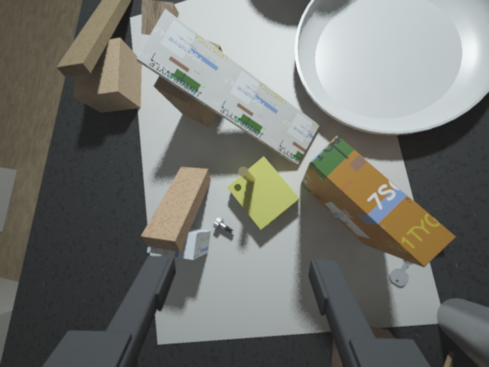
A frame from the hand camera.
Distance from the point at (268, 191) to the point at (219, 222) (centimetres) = 8.8
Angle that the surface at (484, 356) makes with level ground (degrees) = 84
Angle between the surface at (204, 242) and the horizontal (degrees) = 90
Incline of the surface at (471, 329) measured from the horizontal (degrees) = 84
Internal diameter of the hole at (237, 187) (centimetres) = 1.1
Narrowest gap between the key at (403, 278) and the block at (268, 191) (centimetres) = 15.6
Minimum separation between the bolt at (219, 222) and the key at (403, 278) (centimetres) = 22.3
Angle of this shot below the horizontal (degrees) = 77
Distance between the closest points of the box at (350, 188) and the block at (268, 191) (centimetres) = 1.7
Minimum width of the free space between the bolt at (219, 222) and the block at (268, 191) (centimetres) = 3.4
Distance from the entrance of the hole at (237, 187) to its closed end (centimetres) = 1.0
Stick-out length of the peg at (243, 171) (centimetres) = 6.5
